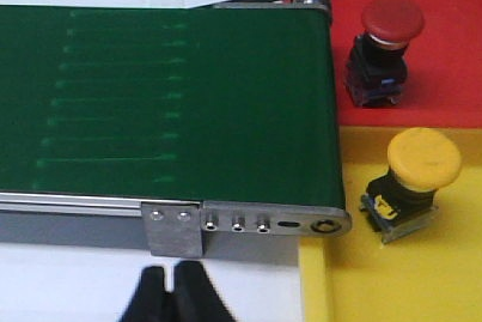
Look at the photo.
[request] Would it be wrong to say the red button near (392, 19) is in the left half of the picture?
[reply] yes
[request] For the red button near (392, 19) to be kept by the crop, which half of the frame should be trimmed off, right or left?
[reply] left
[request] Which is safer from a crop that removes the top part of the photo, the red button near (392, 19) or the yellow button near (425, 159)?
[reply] the yellow button
